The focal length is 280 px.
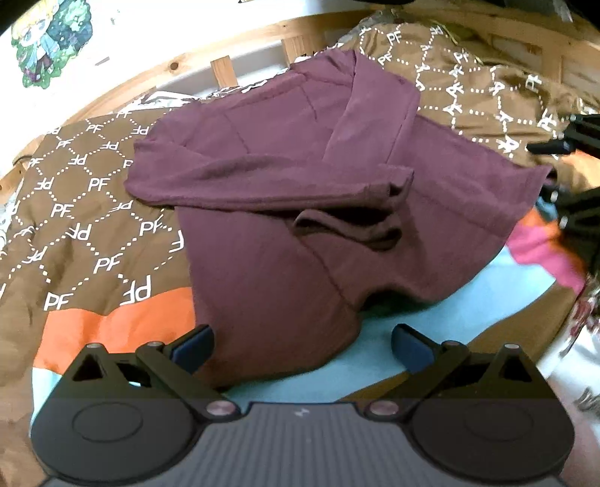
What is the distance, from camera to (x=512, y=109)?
0.264 meters

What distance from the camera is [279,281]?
19.4cm

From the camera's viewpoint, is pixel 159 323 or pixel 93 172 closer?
pixel 159 323

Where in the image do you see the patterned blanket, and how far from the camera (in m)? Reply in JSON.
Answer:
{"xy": [93, 232], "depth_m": 0.261}

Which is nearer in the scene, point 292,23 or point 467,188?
point 467,188

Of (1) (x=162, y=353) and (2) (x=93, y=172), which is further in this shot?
(2) (x=93, y=172)

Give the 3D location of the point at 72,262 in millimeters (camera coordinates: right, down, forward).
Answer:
(-247, 2, 223)

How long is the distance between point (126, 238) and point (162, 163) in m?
0.131

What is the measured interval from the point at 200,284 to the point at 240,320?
54 millimetres

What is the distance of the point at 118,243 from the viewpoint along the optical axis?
263 mm

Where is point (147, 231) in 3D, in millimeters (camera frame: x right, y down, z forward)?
(-176, -33, 280)

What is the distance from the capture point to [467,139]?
0.267 metres

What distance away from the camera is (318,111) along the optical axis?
0.375 m

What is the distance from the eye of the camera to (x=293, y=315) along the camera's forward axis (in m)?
0.172

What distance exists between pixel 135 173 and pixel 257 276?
0.863 ft

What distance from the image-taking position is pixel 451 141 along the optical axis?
0.272 m

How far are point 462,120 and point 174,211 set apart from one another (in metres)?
0.378

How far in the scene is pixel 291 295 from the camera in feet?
0.601
